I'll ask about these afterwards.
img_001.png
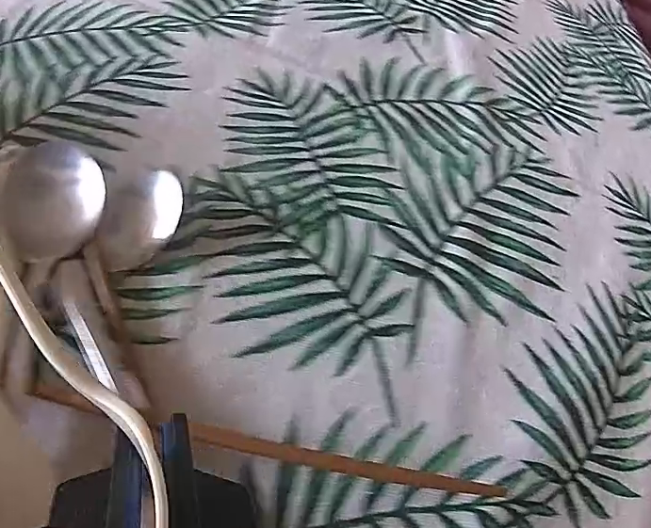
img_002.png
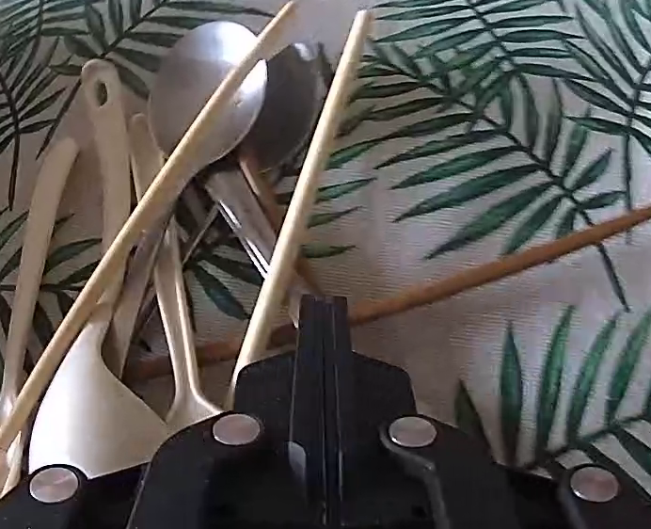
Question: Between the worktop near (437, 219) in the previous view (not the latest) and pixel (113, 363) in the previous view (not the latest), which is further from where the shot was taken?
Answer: The worktop near (437, 219) in the previous view (not the latest)

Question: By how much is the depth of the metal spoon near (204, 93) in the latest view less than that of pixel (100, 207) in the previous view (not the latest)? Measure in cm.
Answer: 3.1 cm

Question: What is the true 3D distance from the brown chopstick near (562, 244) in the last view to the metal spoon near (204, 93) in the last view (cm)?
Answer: 12.3 cm

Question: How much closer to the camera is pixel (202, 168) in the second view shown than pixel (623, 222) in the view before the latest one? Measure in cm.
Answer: 10.9 cm

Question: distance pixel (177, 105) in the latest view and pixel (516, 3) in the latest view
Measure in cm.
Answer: 13.9 cm

